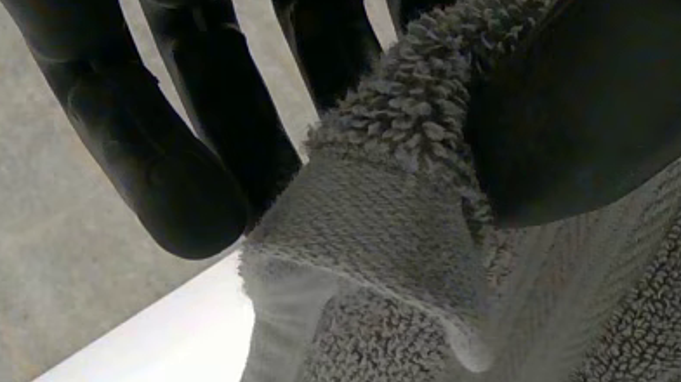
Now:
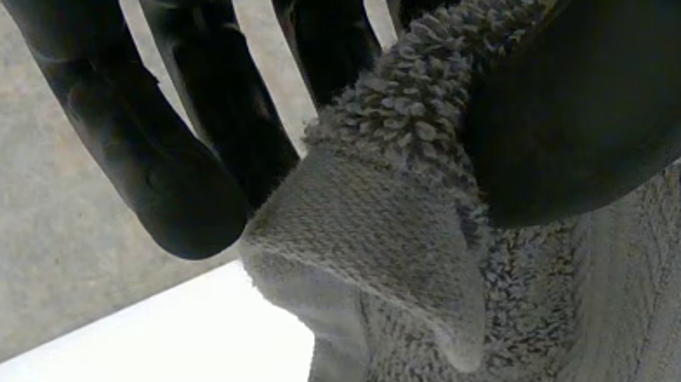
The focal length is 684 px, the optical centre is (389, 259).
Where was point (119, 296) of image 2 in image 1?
[159, 284]
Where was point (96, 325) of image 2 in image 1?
[142, 315]
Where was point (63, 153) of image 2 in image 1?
[84, 154]
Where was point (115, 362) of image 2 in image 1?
[169, 344]
